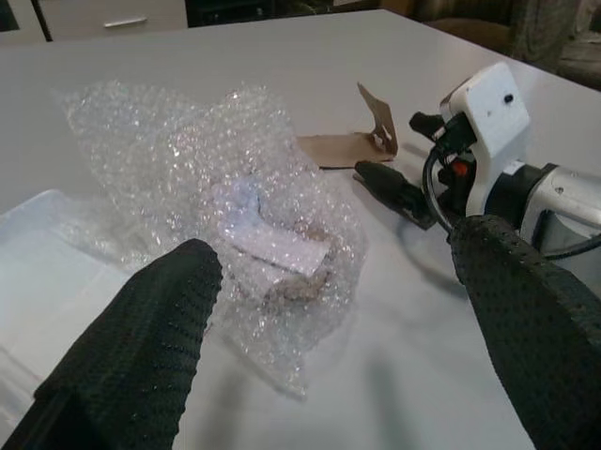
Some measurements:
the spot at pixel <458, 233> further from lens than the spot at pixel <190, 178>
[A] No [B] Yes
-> A
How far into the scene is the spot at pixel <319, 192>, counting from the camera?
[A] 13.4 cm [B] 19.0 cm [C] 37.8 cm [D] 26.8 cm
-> D
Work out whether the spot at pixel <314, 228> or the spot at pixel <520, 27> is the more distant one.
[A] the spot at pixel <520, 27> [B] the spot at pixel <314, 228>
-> A
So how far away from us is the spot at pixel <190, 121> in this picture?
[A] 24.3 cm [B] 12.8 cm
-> A
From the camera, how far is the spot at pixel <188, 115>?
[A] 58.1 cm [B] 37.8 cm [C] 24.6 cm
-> C
